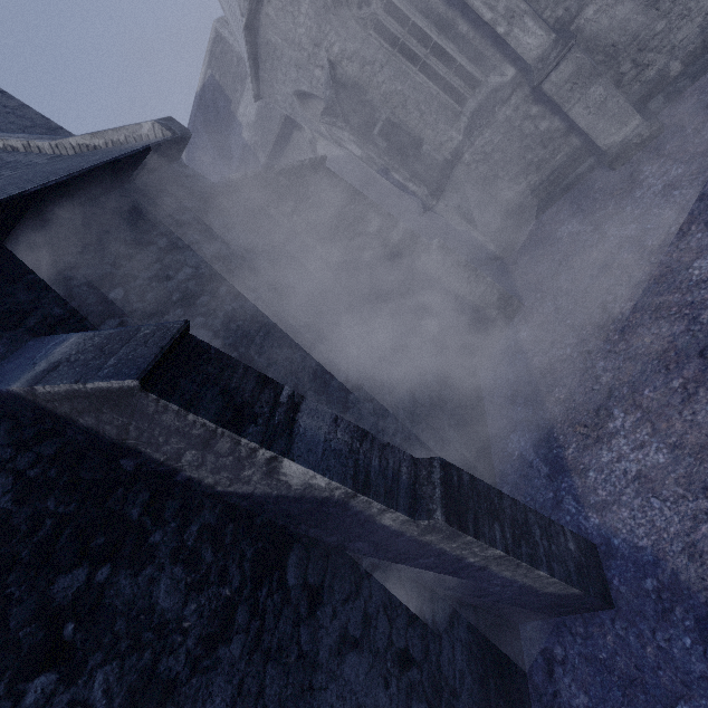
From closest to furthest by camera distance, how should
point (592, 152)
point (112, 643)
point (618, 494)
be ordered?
point (112, 643) < point (618, 494) < point (592, 152)

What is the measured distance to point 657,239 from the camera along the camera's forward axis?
17.4ft

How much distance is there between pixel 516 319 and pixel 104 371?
23.0 ft

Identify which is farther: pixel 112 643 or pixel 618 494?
pixel 618 494

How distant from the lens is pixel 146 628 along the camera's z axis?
2534mm

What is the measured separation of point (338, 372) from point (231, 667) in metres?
3.33

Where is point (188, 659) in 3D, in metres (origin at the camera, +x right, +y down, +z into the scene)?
(-1.18, 2.17, 2.55)

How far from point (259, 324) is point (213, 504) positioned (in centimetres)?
242

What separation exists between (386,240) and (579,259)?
3551mm

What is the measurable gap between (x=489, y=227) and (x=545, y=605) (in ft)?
25.4

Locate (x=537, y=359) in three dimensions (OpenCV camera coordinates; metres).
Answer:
(3.19, 0.09, 6.20)

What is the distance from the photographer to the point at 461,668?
11.7ft

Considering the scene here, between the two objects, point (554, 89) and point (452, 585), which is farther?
point (554, 89)

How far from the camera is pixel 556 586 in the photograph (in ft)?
11.2

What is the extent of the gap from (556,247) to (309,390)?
607 centimetres

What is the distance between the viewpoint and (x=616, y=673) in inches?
129

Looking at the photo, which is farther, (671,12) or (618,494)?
(671,12)

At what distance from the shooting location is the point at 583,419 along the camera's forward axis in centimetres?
487

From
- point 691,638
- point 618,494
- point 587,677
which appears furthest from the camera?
point 618,494

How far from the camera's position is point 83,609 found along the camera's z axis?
7.95 ft

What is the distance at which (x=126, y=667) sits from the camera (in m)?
2.37

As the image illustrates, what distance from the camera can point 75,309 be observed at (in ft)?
11.9

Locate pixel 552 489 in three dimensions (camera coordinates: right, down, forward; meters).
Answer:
(2.63, 1.80, 4.74)
